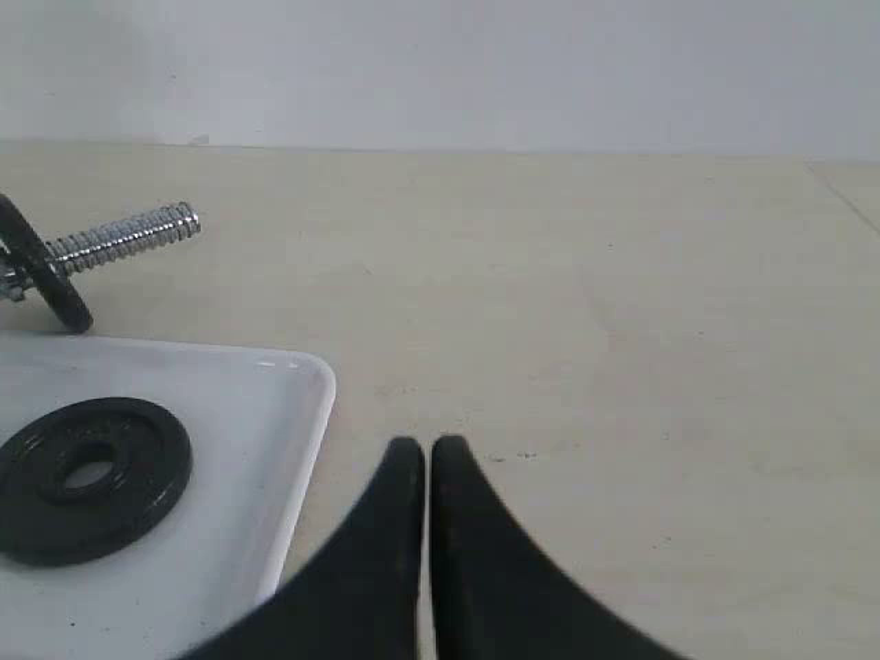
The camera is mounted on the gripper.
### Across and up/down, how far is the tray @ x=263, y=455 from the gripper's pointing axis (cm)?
In gripper coordinates, pointing the fingers straight at the tray @ x=263, y=455 calls for a shift of 8.3 cm to the left and 11.5 cm down.

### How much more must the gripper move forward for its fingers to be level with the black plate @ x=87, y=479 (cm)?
Close to 17.3 cm.

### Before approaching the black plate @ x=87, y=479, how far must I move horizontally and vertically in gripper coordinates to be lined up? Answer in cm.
Move 16.2 cm to the left and 11.8 cm down.

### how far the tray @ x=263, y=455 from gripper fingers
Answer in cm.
Close to 23.3 cm.

